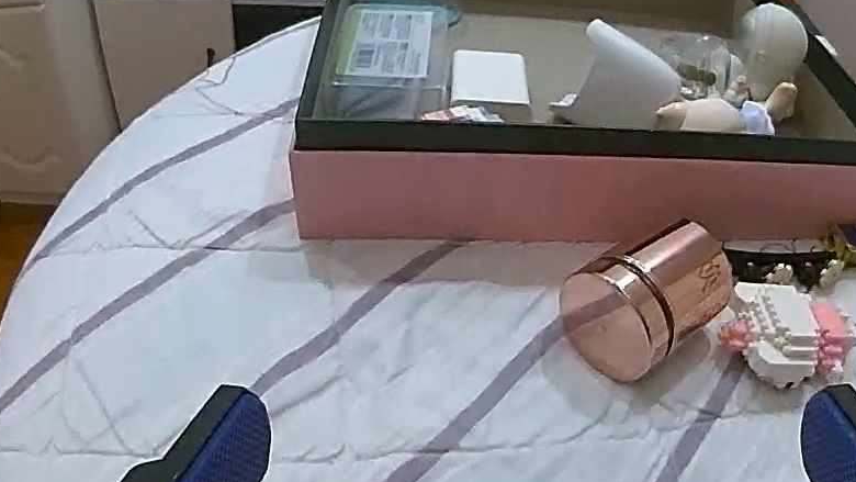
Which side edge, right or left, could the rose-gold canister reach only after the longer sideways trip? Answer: left
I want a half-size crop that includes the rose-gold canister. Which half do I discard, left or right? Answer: left
